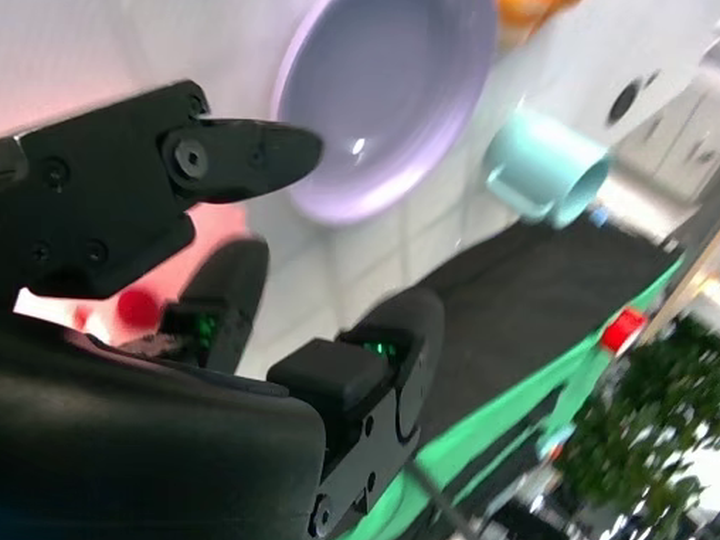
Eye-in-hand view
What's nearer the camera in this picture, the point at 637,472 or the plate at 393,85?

The plate at 393,85 is nearer.

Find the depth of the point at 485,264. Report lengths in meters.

Estimated at 1.067 meters.

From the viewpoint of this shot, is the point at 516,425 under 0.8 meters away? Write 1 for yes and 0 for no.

0

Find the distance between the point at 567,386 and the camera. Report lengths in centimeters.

Roughly 117.3 centimeters.

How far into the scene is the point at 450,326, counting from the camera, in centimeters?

It's 97.7 centimeters away.

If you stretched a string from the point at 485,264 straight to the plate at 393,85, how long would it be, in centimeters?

Around 69.3 centimeters, point to point.

